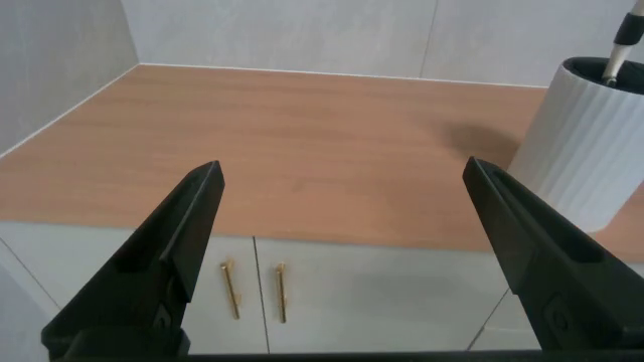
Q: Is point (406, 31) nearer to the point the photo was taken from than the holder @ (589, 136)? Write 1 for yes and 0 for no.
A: 0
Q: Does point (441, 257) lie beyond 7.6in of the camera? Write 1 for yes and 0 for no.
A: 1
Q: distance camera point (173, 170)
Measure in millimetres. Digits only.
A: 520
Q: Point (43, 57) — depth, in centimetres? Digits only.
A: 59.9
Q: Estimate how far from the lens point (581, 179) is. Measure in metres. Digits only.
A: 0.413
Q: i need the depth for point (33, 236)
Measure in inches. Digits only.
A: 18.1
